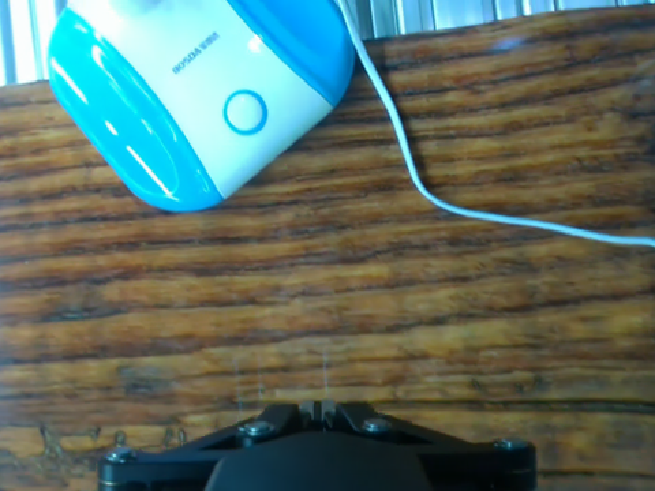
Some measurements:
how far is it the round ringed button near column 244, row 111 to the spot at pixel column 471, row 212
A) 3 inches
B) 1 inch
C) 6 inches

C)

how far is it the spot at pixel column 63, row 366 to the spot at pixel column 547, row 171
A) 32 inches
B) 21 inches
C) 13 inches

C)

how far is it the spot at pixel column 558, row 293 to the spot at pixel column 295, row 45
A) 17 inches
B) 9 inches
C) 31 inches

B)

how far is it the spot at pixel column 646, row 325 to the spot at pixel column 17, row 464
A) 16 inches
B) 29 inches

A)

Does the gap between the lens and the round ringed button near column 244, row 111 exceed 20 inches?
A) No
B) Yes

A)

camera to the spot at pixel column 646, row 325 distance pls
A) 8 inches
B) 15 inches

B)

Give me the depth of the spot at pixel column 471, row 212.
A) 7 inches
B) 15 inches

B)

